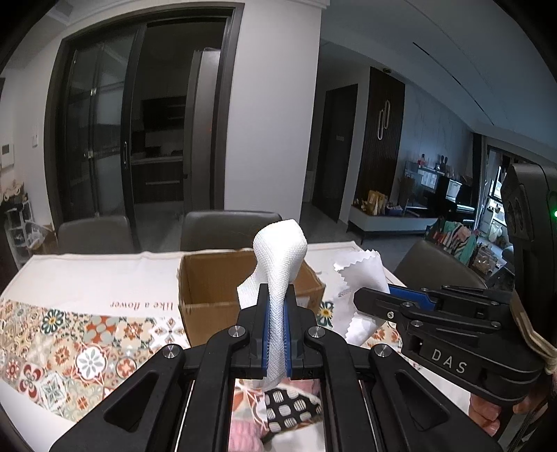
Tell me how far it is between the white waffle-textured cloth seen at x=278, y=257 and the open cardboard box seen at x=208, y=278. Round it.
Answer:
Close to 0.3 m.
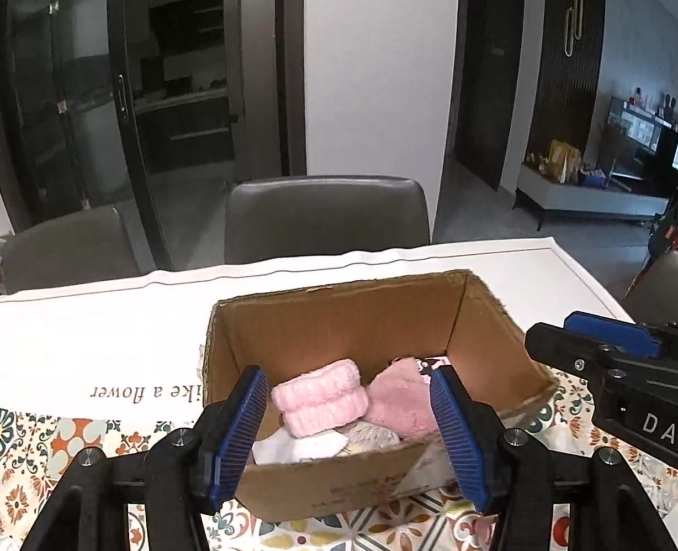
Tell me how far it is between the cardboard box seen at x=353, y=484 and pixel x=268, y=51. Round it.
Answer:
Close to 1.4 m.
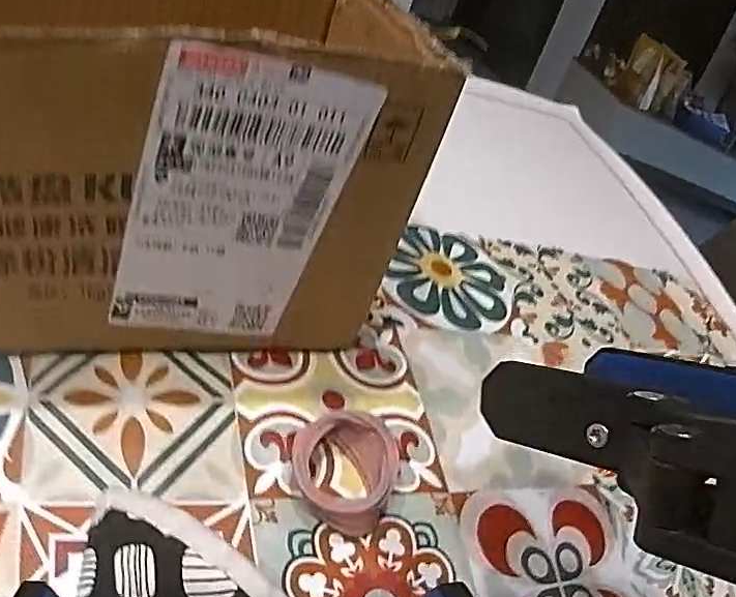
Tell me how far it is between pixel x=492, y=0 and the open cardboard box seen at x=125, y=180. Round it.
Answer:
Close to 3.4 m.
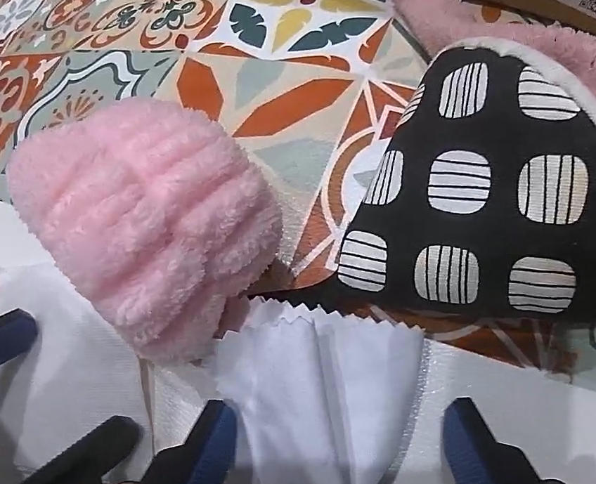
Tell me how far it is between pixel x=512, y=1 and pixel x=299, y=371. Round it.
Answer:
Close to 0.2 m.
